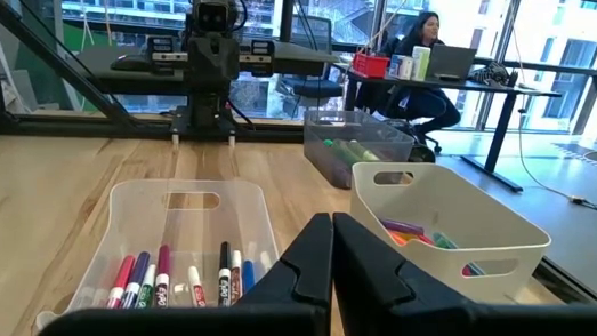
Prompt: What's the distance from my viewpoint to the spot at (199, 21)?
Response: 0.544 m

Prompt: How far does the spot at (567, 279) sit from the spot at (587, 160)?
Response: 4.495 m

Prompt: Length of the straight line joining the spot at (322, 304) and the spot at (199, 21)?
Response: 0.562 m

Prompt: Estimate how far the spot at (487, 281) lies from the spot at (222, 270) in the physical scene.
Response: 0.241 m

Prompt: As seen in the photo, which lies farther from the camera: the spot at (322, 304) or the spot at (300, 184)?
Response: the spot at (300, 184)

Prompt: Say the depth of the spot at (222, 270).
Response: 0.350 m

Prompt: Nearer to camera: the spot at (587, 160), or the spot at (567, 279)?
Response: the spot at (567, 279)

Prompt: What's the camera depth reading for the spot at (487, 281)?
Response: 0.325 m

